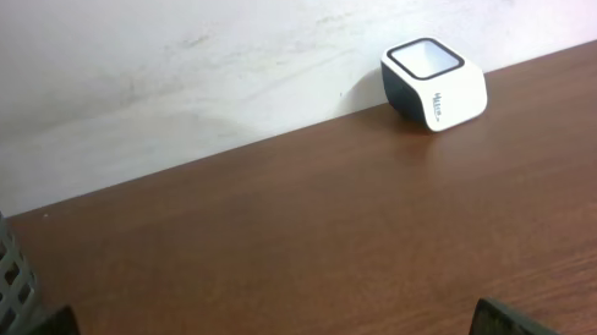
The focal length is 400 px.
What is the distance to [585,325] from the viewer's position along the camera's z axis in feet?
0.84

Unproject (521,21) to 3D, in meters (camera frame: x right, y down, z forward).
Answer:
(0.335, -0.220, 0.620)

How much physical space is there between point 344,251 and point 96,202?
1.391 ft

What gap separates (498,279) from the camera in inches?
11.85

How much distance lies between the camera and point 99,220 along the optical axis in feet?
1.78

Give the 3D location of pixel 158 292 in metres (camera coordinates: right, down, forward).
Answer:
(-0.138, 0.123, 0.379)

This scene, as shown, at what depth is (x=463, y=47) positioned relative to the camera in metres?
0.62

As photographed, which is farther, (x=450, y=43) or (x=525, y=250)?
(x=450, y=43)

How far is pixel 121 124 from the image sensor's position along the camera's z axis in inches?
23.56

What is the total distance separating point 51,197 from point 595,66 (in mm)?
842

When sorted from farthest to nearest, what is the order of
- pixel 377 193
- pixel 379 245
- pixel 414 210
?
pixel 377 193 > pixel 414 210 > pixel 379 245

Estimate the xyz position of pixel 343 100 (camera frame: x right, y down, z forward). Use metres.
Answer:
(0.069, -0.104, 0.633)

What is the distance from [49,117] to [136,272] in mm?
317

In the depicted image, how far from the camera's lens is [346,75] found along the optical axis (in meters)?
0.62

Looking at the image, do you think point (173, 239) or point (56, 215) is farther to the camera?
point (56, 215)

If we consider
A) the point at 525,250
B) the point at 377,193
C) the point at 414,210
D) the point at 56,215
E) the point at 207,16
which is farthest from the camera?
the point at 56,215

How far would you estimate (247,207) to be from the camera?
0.48 m

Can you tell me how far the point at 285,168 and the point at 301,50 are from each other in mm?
181

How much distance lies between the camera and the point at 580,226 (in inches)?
12.88

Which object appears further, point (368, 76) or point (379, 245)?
point (368, 76)

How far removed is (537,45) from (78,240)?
2.408 feet

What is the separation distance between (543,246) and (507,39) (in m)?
0.42

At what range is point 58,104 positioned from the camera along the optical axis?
571 millimetres
